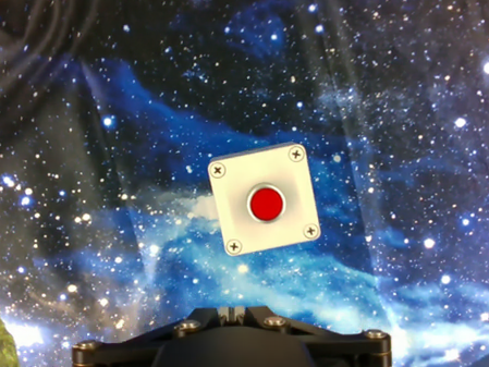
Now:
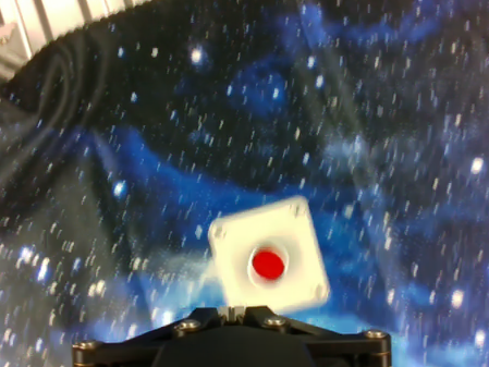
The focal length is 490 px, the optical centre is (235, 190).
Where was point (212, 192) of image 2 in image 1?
[203, 134]
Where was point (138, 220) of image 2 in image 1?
[127, 155]
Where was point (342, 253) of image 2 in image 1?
[327, 195]
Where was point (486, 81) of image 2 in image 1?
[476, 44]
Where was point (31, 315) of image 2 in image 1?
[13, 242]
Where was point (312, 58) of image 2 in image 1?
[313, 5]
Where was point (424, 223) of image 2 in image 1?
[406, 172]
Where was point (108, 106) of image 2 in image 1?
[98, 36]
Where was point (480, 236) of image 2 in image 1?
[456, 188]
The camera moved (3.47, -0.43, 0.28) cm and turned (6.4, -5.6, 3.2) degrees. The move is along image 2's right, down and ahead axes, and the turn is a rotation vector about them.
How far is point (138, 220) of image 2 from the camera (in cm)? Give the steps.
Same point in image 1: (127, 155)
Lens distortion: small
Without the rotation = (127, 155) rotated by (-6.4, 5.6, -3.2) degrees = (176, 215)
Parallax in x = 176 − 138 = 38 px
Pixels from centre = 176 − 235 = -59 px
Depth = (focal length × move right − pixels from centre × move ahead) ÷ parallax = (490 × 3.47 − (-59) × 0.28) ÷ 38 = (1700.3 − (-16.52)) ÷ 38 = 1716.82 ÷ 38 = 45.2 cm
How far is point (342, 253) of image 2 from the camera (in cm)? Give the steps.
Same point in image 1: (327, 195)
Lens distortion: small
Without the rotation = (327, 195) rotated by (-6.4, 5.6, -3.2) degrees = (380, 244)
Parallax in x = 380 − 342 = 38 px
Pixels from centre = 380 − 235 = 145 px
Depth = (focal length × move right − pixels from centre × move ahead) ÷ parallax = (490 × 3.47 − 145 × 0.28) ÷ 38 = (1700.3 − 40.6) ÷ 38 = 1659.7 ÷ 38 = 43.7 cm
